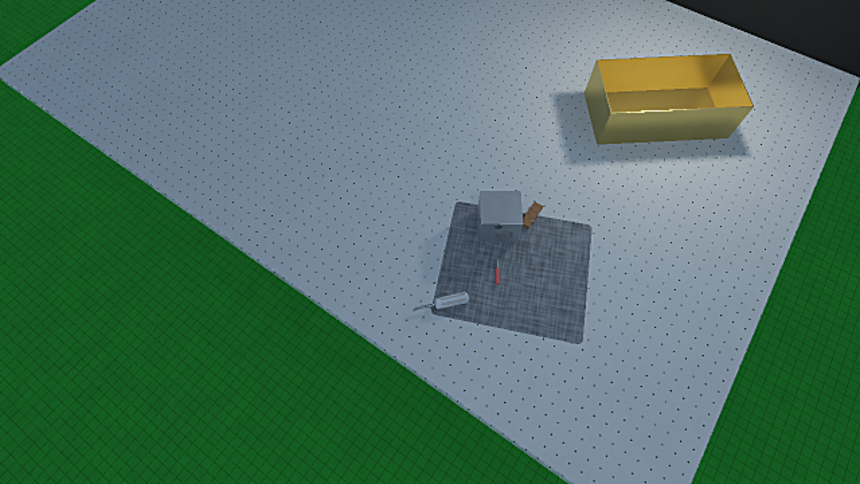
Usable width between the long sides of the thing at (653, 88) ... 5.3 inches
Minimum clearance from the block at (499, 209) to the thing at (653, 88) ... 9.3 inches
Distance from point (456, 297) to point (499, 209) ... 6.8 inches
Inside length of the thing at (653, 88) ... 10.5 inches
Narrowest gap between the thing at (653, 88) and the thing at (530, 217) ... 7.7 inches
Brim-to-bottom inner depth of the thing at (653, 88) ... 3.6 inches
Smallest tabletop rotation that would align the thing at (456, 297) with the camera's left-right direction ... 13 deg
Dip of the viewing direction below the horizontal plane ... 63 deg
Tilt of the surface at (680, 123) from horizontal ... 90 deg
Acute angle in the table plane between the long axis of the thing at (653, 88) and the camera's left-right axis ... 3 deg
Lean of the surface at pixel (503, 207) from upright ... 90 deg
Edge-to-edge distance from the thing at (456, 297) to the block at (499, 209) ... 4.3 inches
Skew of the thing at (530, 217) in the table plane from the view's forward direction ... 36 deg
